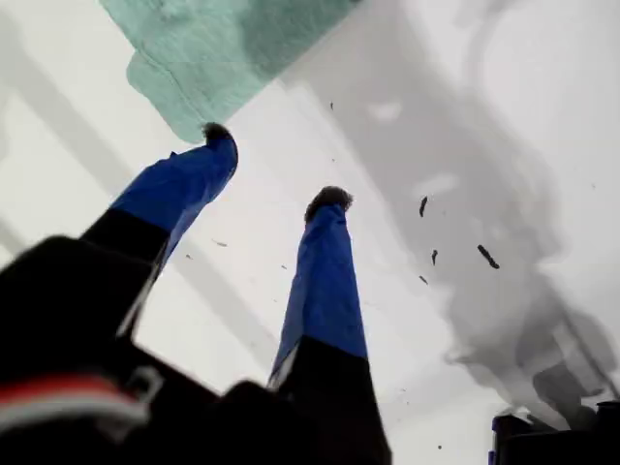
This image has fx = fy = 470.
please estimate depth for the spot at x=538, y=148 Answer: From the lens, the spot at x=538, y=148 is about 19.8 centimeters away.
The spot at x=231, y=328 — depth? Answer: The camera sees the spot at x=231, y=328 at a depth of 35.2 centimeters.
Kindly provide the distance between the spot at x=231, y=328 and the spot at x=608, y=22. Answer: Measured in 3D, the distance from the spot at x=231, y=328 to the spot at x=608, y=22 is 28.6 centimeters.
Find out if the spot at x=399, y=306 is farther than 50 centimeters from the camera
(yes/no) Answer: no
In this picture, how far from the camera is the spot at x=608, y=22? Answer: The camera sees the spot at x=608, y=22 at a depth of 16.1 centimeters.
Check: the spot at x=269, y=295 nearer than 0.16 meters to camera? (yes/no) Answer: no
